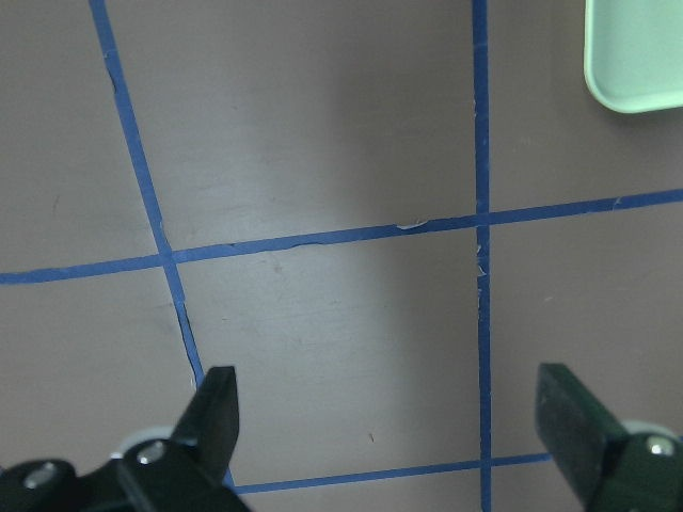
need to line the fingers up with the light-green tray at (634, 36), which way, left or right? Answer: Right.
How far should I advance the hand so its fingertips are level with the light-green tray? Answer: Approx. 20.6 cm.
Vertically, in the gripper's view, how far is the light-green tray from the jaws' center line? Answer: 14.4 cm up.
